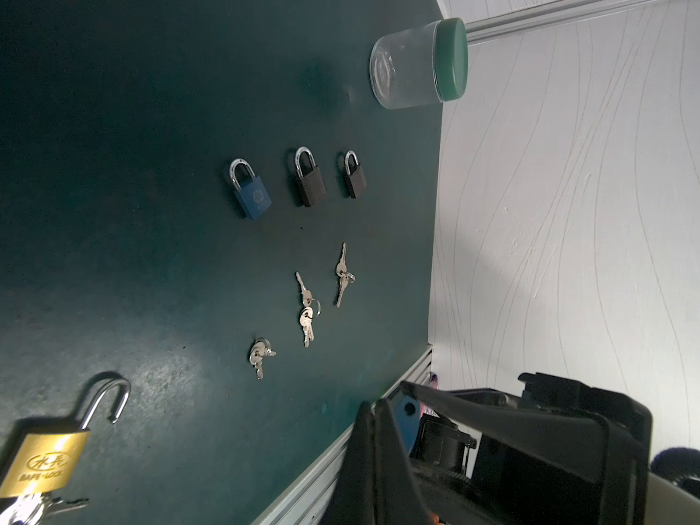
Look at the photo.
To shift a digital zoom from framing the green lid to framing the blue padlock at column 253, row 197, which horizontal direction must the view pan in the image, right or left? left
If someone meant to list the green lid and the blue padlock at column 253, row 197 from left to right but mistakenly went right to left, which would they name first, the blue padlock at column 253, row 197 or the green lid? the green lid
If you sort the black padlock at column 355, row 177 and the brass padlock at column 46, row 458 by negative x ascending, which is at index 0, the brass padlock at column 46, row 458 or the black padlock at column 355, row 177? the black padlock
If the camera had to face away from the brass padlock at column 46, row 458, which way would it rotate, right or left? right
Which direction should the brass padlock at column 46, row 458 be pushed, toward the camera or away from the camera, so it ends up the same distance from the lens as the green lid? away from the camera
If they were matching objects, which would take up more pixels in this wrist-camera shot, the brass padlock at column 46, row 458 or the green lid? the brass padlock
